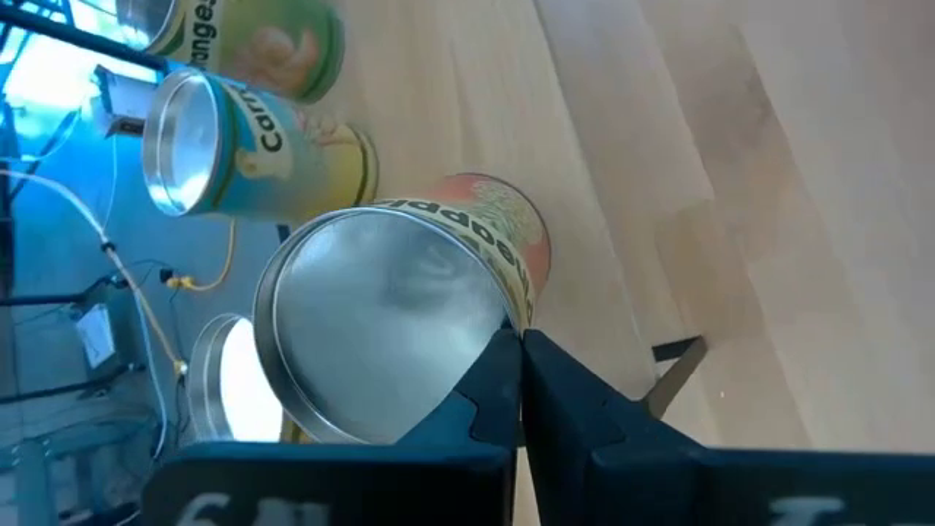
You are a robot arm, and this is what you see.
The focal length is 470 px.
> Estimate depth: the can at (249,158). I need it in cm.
21.6 centimeters or so.
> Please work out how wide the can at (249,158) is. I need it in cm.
Maybe 6.3 centimeters.
